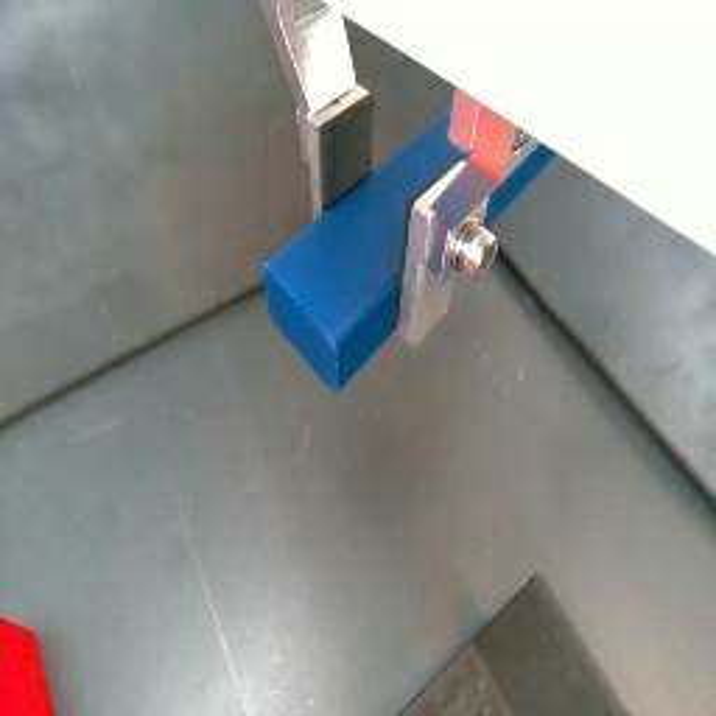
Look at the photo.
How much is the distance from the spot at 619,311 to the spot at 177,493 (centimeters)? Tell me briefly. From the spot at 619,311 to the spot at 177,493 it is 27.7 centimeters.
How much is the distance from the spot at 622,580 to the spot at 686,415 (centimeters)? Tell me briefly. From the spot at 622,580 to the spot at 686,415 it is 8.3 centimeters.
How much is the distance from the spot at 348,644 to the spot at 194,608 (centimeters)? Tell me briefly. From the spot at 348,644 to the spot at 194,608 it is 7.7 centimeters.
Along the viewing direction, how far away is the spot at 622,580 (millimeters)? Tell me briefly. The distance from the camera to the spot at 622,580 is 227 millimeters.
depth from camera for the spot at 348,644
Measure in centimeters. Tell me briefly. The camera sees the spot at 348,644 at a depth of 21.1 centimeters.
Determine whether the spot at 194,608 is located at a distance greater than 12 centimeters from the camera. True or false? true
